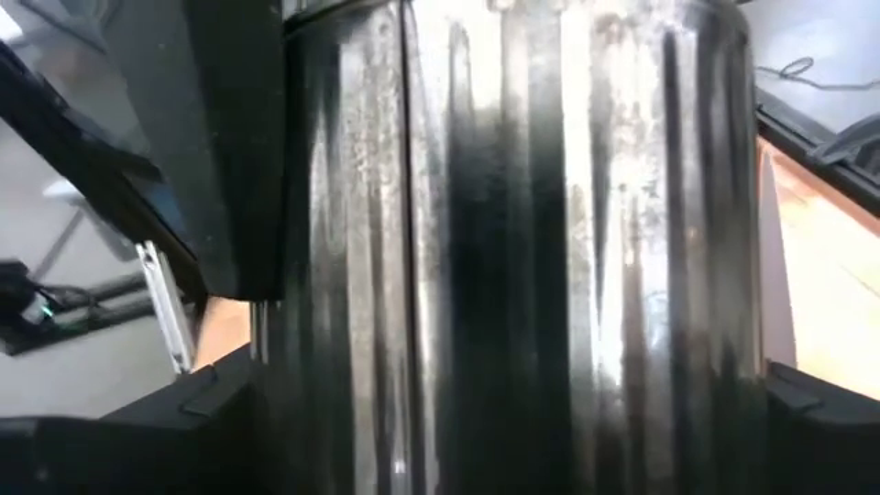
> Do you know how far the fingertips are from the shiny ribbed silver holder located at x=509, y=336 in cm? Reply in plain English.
It measures 5.5 cm.
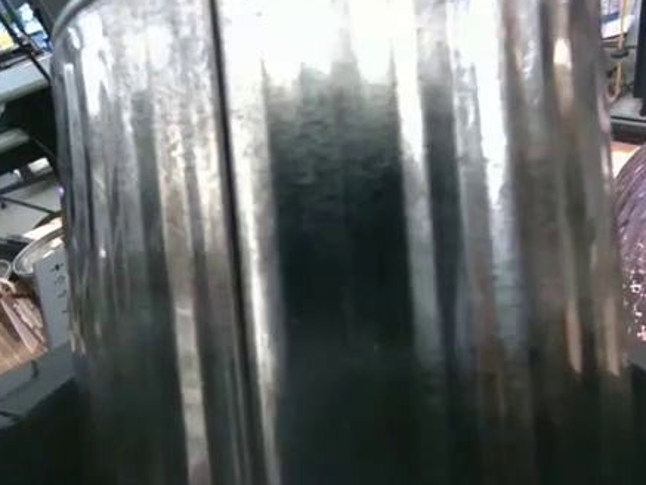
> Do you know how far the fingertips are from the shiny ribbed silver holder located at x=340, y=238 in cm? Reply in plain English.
It measures 5.6 cm.
